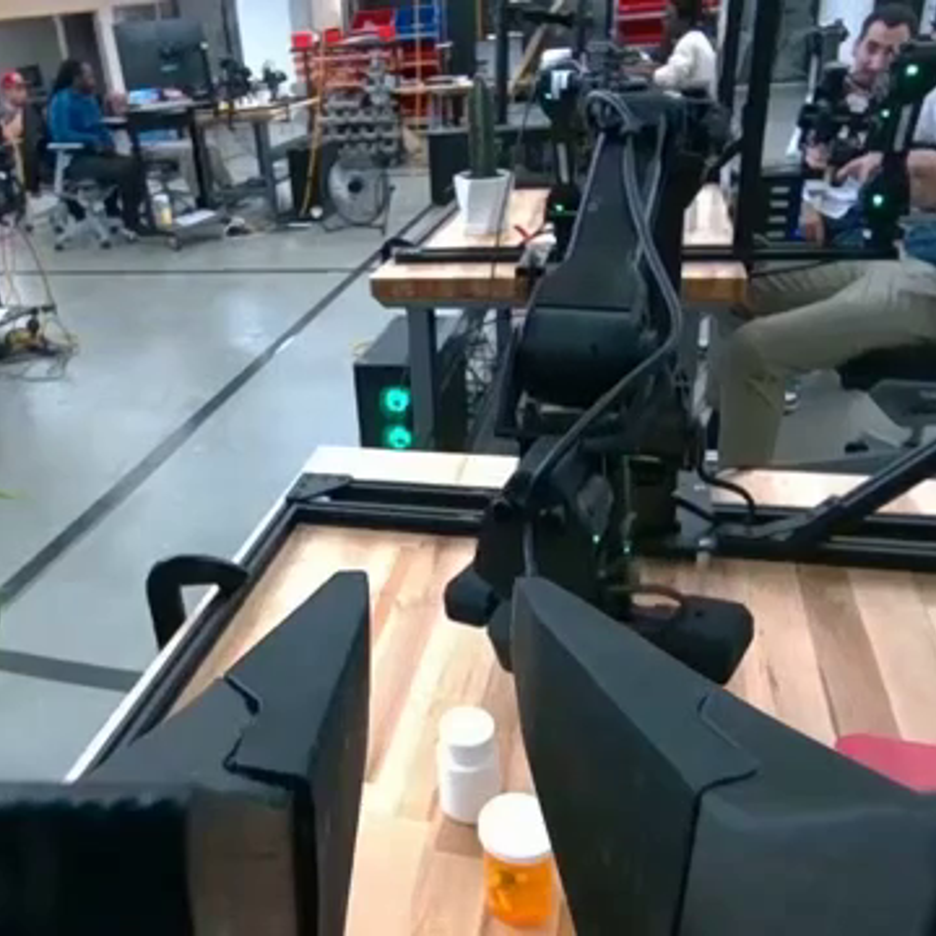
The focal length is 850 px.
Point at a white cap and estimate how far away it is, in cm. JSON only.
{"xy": [510, 817], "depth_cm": 48.2}
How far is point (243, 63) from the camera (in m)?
6.09
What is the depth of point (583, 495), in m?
0.42
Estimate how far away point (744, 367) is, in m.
2.05
